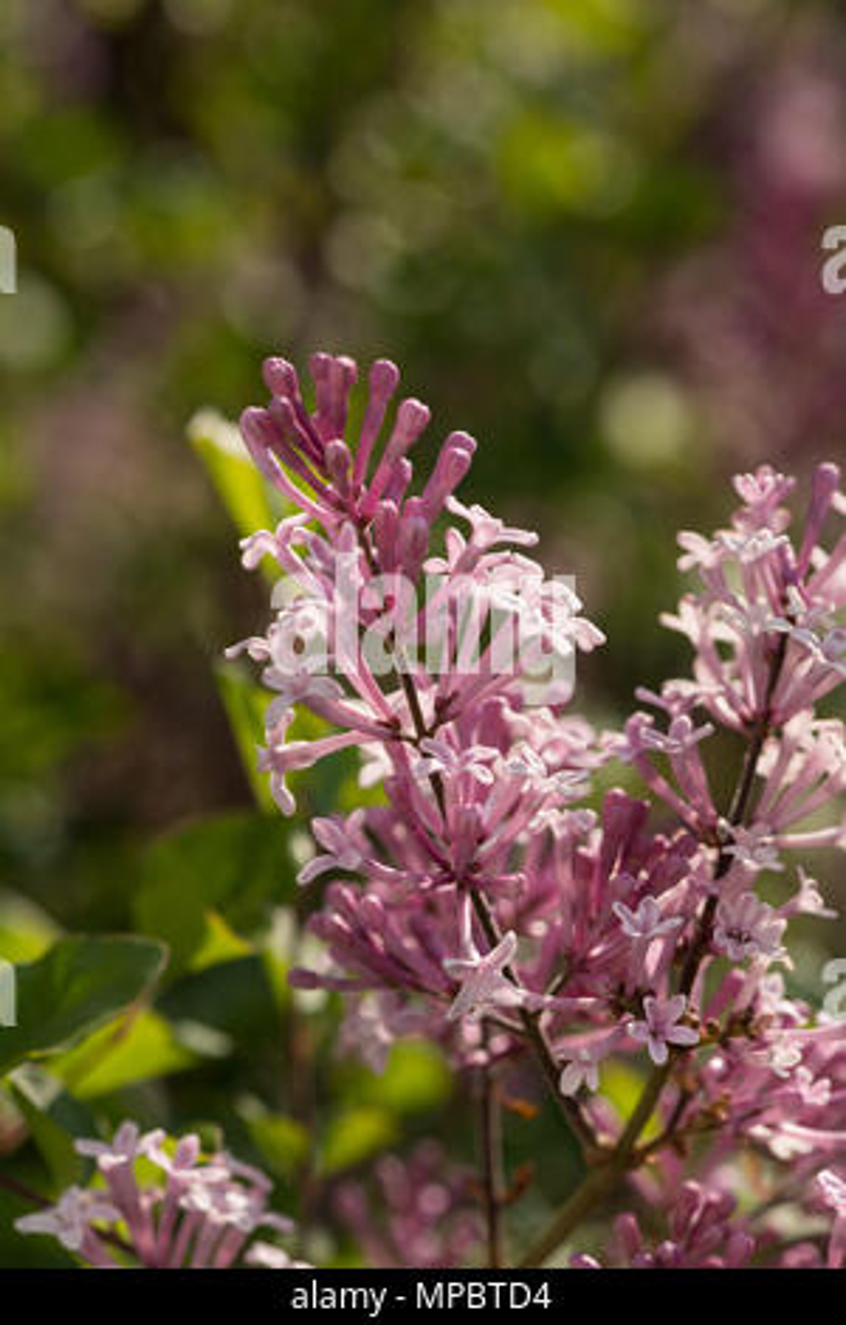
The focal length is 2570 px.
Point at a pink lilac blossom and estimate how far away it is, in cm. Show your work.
Position in the image: (162, 1208)
Endpoints: (23, 1216), (291, 1224)
Apparent size = sqrt((291 - 23)^2 + (1224 - 1216)^2) = 268 px
Real size: about 3.1 cm
Depth = focal length * real size / apparent size = 2570 * 3.1 / 268 = 29.7 cm
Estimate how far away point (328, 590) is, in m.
0.274
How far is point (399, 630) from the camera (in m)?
0.273
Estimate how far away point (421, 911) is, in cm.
29.5
